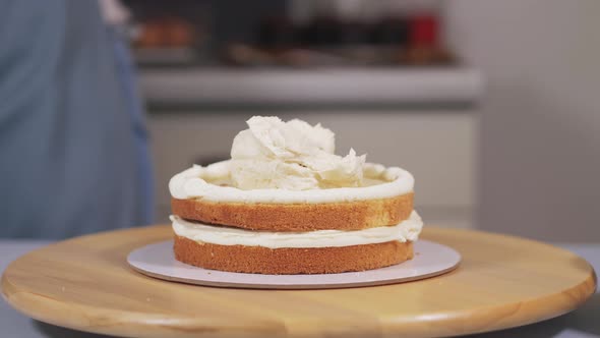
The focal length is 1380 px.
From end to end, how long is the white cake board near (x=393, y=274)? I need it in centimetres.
24.0 centimetres.
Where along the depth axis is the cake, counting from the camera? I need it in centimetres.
104.2 centimetres.
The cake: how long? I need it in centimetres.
18.9 centimetres.
